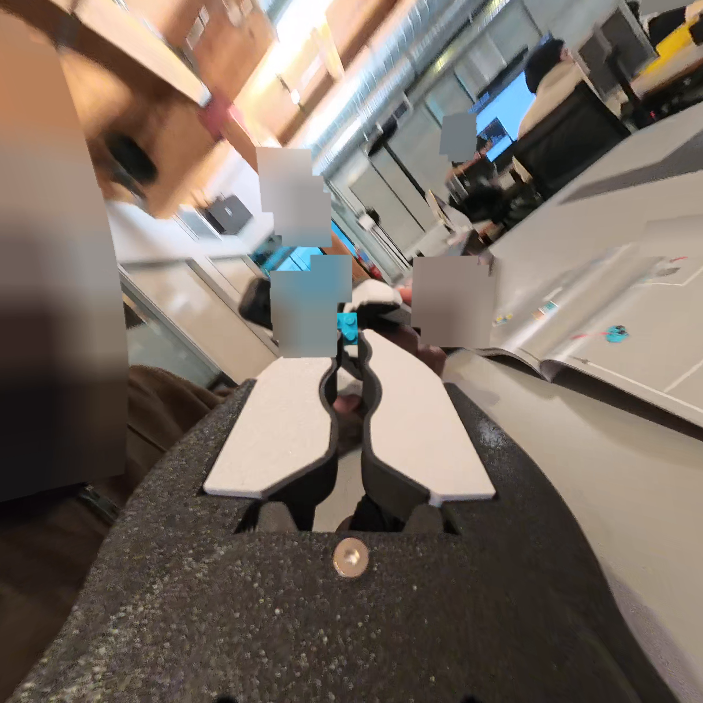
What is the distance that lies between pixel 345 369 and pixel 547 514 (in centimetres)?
12.7

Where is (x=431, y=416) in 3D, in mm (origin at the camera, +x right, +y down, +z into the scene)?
(23, 18, 84)

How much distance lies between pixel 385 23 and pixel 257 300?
16.829 ft

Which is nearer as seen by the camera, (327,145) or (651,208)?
(651,208)

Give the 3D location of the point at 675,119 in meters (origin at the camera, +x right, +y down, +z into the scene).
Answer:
(0.520, -0.371, 0.473)

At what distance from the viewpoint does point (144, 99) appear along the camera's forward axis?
2.595 metres

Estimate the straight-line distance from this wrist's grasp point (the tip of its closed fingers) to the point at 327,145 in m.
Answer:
5.369

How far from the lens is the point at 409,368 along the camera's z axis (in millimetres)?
103

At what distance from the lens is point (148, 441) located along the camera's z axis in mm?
316

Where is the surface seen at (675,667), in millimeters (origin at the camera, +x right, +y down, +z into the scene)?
(98, 96, 90)

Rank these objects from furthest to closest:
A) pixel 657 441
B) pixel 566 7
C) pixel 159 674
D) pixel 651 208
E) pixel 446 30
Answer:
pixel 566 7 > pixel 446 30 > pixel 651 208 > pixel 657 441 > pixel 159 674

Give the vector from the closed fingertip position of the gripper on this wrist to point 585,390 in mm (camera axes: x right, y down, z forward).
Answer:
(152, 34, 47)

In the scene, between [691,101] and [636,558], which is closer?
[636,558]

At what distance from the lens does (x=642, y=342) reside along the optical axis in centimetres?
15.7

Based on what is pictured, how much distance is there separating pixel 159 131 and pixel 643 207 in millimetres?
3918

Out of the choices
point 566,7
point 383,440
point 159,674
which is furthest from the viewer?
point 566,7

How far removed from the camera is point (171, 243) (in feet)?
10.381

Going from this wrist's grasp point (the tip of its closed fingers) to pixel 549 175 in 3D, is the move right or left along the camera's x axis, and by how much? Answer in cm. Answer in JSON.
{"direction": "right", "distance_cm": 125.2}

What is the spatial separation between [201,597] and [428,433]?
0.186 ft

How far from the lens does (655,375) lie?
0.469 ft

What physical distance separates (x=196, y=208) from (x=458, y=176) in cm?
342.2

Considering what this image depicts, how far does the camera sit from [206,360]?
259.3 centimetres

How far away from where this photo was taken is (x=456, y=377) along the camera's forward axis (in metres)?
0.328

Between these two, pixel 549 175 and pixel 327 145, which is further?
pixel 327 145

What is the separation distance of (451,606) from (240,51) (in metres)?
3.756

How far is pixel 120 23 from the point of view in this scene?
180.3 cm

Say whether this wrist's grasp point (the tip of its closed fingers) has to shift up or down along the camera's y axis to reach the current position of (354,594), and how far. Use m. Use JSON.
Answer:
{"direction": "down", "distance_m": 0.046}
